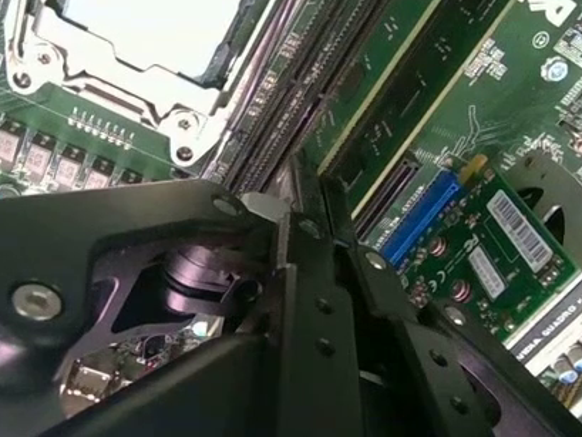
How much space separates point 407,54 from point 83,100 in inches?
4.09

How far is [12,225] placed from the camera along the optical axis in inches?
3.19

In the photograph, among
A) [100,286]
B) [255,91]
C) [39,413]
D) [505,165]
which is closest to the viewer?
[39,413]

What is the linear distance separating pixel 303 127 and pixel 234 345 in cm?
11.4

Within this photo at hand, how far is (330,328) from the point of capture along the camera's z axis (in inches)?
3.62

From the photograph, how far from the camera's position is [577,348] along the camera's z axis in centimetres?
25.6

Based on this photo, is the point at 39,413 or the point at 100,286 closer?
the point at 39,413

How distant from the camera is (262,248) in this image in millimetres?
123

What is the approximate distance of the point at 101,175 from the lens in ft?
0.63

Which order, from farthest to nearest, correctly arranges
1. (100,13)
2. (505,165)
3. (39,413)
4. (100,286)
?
(505,165), (100,13), (100,286), (39,413)

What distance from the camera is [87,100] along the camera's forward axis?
0.588ft

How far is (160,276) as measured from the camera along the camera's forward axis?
4.41 inches

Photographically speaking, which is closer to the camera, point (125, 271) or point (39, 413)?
point (39, 413)

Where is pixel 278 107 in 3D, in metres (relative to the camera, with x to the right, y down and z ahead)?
(-0.004, -0.036, 0.185)

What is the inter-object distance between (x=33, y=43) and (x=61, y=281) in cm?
11.8

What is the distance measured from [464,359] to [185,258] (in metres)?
0.06

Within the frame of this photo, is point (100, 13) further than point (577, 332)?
No

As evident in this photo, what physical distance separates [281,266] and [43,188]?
0.406 feet

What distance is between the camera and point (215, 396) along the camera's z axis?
7.6 centimetres

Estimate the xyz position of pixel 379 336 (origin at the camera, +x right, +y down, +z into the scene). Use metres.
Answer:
(0.017, 0.022, 0.108)

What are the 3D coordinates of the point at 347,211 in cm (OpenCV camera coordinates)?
(1.5, -0.2, 15.2)

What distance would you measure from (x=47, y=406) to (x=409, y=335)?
61 mm

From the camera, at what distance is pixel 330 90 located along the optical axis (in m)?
0.18
